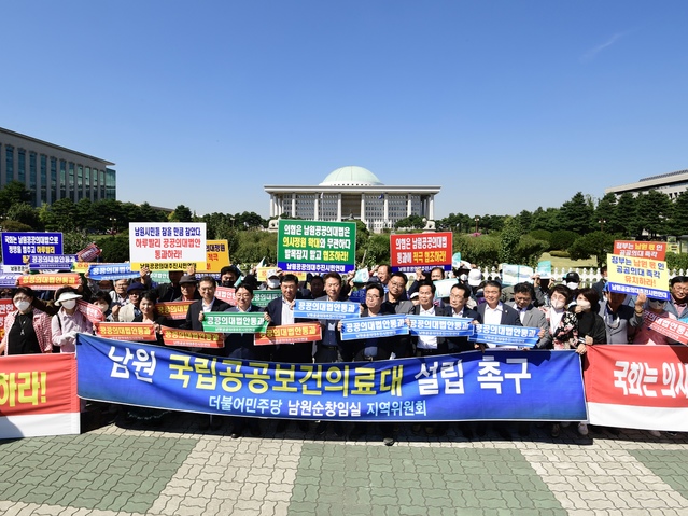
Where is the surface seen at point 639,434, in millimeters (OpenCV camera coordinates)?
(3409, 2042, 4842)

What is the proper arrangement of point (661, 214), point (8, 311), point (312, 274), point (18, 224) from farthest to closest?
point (661, 214), point (18, 224), point (312, 274), point (8, 311)

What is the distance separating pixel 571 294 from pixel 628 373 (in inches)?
41.2

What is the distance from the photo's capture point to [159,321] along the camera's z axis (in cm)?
508

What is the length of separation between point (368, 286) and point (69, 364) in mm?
3550

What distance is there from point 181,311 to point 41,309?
1.60 meters

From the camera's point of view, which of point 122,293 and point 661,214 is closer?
point 122,293

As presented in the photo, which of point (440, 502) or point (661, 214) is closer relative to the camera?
point (440, 502)

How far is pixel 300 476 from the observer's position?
3957 mm

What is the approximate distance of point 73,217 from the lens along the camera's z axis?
59.0 metres

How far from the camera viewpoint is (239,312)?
186 inches

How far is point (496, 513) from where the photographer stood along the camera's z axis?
135 inches

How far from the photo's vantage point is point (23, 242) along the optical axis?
28.1ft

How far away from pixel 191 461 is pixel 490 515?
2.84 meters

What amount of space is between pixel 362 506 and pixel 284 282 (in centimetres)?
246

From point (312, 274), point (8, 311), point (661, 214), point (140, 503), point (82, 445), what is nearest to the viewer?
point (140, 503)

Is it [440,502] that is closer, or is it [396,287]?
[440,502]

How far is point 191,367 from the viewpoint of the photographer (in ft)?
15.2

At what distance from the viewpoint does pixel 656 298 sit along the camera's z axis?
503cm

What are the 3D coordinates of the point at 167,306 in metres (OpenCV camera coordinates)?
(-2.22, 0.61, 5.29)

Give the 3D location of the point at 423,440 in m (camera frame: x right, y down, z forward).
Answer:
(0.90, 2.04, 4.71)

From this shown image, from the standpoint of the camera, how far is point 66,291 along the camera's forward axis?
4981 millimetres

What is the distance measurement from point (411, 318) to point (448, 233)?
3.70 meters
